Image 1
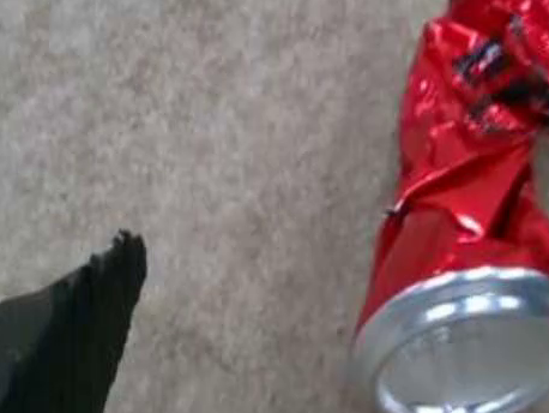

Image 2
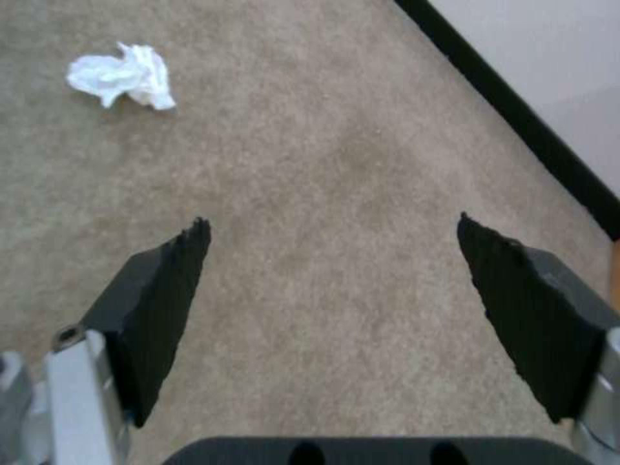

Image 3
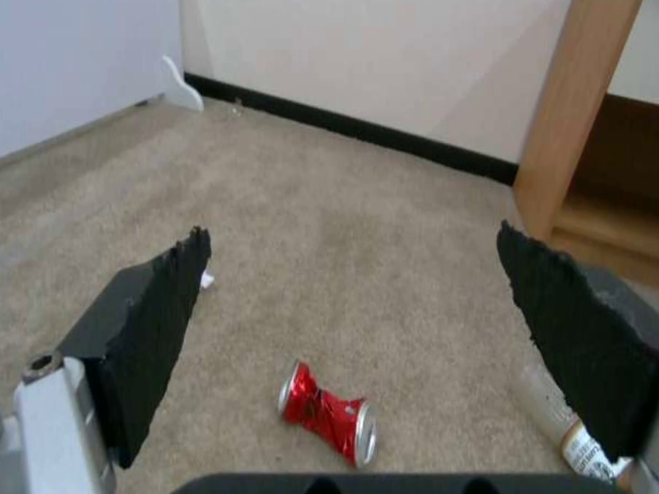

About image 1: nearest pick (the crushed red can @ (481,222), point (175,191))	crushed red can @ (481,222)
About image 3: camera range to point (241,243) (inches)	27.0
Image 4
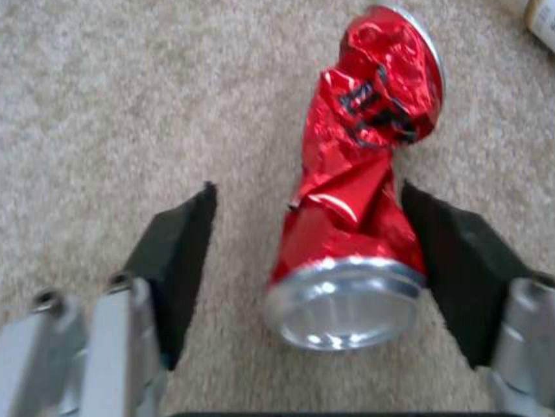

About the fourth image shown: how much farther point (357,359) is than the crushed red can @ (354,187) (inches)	0.9
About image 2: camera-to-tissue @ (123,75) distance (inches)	13.9
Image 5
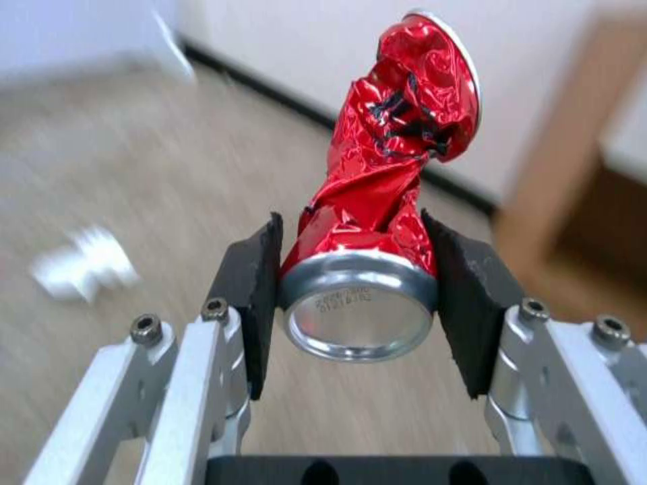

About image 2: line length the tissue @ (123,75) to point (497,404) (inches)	20.8
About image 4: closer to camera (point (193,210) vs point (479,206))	point (193,210)
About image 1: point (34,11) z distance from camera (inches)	9.3
